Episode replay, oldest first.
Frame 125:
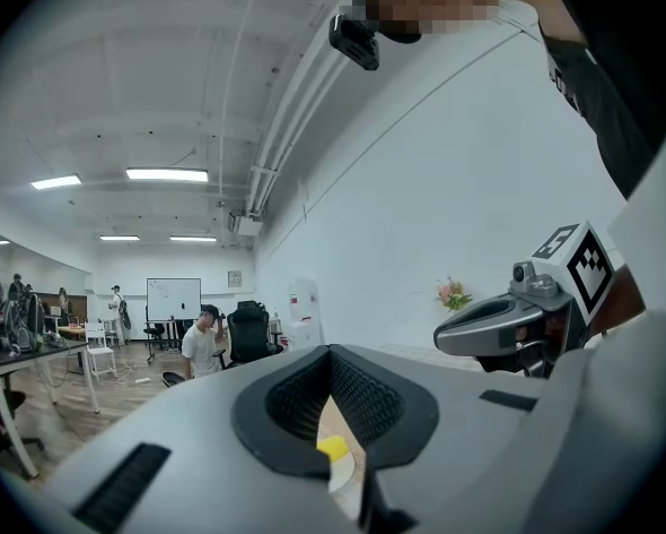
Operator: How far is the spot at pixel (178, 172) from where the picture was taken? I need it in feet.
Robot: 5.0
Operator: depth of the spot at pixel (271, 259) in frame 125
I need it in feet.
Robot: 11.7
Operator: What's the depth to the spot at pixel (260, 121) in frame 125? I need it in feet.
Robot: 6.3
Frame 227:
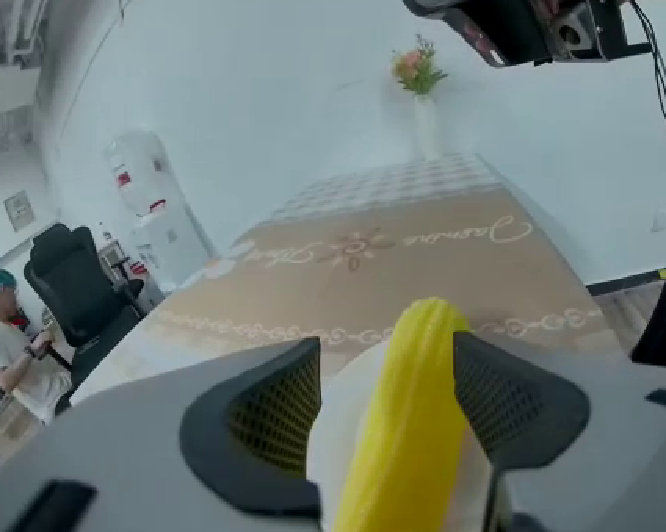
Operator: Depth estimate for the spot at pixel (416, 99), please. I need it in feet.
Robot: 1.8
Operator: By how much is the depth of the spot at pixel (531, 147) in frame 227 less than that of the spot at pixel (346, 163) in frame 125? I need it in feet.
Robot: 2.8
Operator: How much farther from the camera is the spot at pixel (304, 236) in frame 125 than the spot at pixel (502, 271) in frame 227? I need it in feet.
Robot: 6.4
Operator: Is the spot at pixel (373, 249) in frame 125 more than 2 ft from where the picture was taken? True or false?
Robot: True.
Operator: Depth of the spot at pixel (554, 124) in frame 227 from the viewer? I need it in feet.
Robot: 1.5
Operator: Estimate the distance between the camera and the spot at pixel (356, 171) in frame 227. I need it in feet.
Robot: 2.7
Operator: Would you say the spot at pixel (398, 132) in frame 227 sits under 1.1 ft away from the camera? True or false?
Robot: False.
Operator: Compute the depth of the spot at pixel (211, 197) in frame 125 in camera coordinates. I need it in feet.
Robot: 9.9
